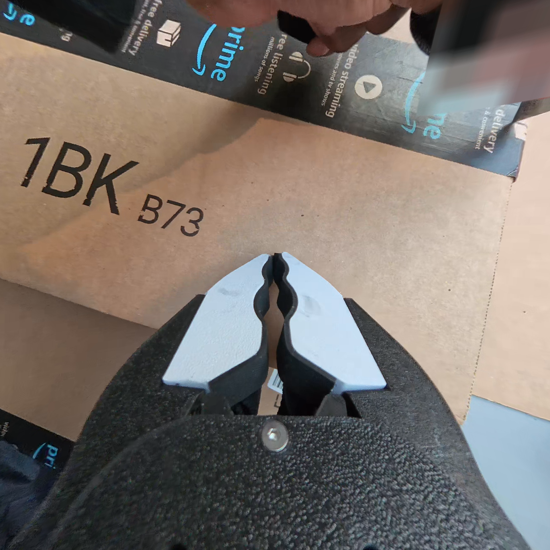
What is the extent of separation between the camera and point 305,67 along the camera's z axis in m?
0.16

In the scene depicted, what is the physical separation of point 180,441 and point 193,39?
9.34 inches

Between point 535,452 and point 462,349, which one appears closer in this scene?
point 462,349

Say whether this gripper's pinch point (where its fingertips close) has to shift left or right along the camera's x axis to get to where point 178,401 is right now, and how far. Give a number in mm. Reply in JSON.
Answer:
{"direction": "left", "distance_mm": 25}

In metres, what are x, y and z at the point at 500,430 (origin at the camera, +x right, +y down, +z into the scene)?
(0.235, 0.162, 0.241)

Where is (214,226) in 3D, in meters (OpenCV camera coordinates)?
(-0.039, -0.031, 0.149)

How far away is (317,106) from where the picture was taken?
156 millimetres

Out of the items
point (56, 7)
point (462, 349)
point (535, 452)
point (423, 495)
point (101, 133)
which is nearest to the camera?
point (423, 495)

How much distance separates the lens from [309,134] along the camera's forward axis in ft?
0.51

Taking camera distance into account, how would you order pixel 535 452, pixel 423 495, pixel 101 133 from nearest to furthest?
pixel 423 495
pixel 101 133
pixel 535 452

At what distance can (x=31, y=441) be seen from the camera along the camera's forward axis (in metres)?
0.26

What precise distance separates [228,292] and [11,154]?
19.3cm

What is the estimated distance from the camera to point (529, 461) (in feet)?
0.77

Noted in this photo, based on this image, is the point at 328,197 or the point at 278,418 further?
the point at 328,197

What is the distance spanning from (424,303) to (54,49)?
310 millimetres

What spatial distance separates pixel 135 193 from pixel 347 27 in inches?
5.88

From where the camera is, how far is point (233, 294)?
96 mm

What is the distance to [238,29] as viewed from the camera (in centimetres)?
16.5

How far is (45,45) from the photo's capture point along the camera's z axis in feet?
0.55

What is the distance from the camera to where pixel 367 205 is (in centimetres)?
14.8

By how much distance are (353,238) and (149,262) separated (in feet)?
0.43

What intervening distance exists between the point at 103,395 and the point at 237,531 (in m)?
0.05

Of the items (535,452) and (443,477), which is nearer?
(443,477)

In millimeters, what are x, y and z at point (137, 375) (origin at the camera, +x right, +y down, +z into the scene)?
(-39, 28, 65)

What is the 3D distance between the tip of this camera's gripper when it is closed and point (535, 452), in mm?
342

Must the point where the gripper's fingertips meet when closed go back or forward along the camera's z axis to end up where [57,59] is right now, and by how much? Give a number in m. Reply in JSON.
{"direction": "forward", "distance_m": 0.022}

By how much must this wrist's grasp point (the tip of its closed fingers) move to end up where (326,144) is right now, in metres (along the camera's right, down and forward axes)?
(0.034, -0.078, 0.009)
